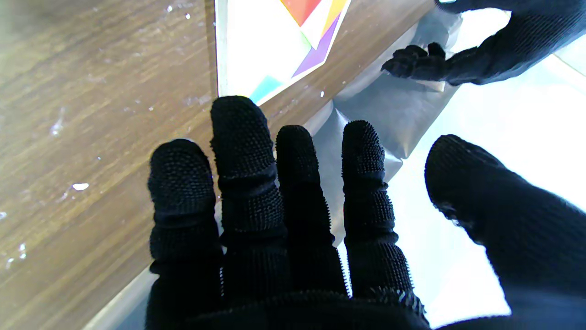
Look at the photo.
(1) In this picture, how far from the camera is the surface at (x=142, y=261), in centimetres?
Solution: 36.7cm
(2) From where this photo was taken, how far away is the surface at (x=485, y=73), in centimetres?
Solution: 21.1cm
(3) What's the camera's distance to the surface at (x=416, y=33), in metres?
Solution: 0.720m
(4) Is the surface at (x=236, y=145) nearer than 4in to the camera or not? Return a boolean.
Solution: true
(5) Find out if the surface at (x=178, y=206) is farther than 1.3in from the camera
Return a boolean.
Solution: true
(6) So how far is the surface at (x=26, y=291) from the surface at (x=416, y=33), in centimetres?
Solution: 90.6cm
